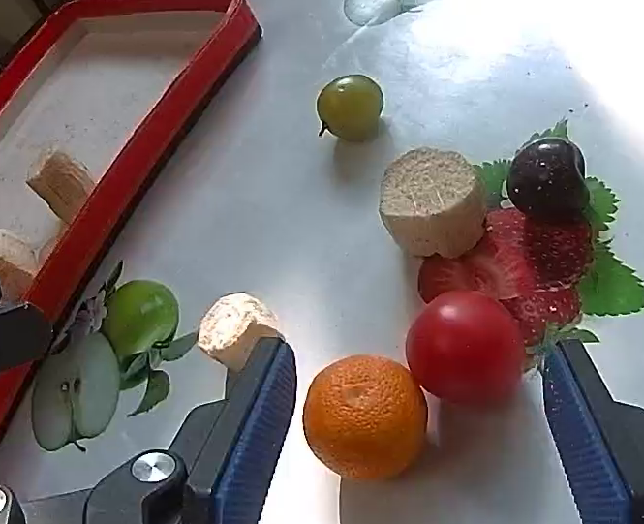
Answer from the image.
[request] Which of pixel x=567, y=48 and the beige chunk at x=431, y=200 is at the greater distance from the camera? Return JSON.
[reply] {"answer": "pixel x=567, y=48"}
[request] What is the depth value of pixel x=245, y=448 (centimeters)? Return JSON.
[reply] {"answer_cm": 9.1}
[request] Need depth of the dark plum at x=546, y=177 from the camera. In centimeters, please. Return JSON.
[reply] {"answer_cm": 17.2}
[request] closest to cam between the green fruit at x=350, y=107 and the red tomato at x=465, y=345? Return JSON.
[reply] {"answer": "red tomato"}
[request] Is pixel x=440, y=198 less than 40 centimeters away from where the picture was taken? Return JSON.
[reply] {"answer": true}
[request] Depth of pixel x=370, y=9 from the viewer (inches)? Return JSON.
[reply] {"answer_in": 11.8}
